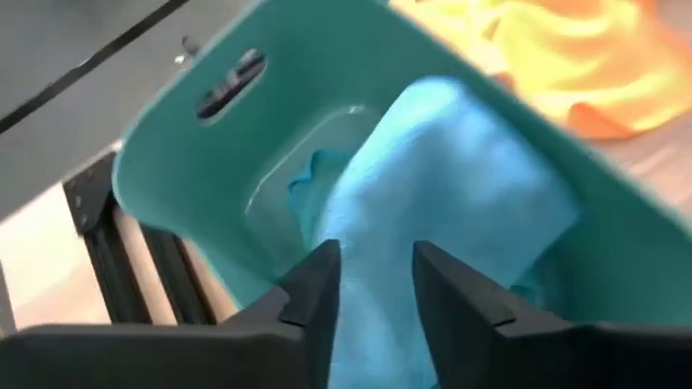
In the image from the wrist camera, what shift lines the gripper up on the orange towel near (587, 55)? Round it. 7in right and 3in up, then it's aligned.
The blue towel near (446, 183) sits on which side of the fingers, left or right? My answer: right.
How far forward, along the gripper's axis, is the blue towel near (446, 183) from the tips of the jaws? Round it. 2in from the fingertips.
What distance along the pointing axis separates the jaws from the orange towel near (587, 55)? Round it. About 7in.
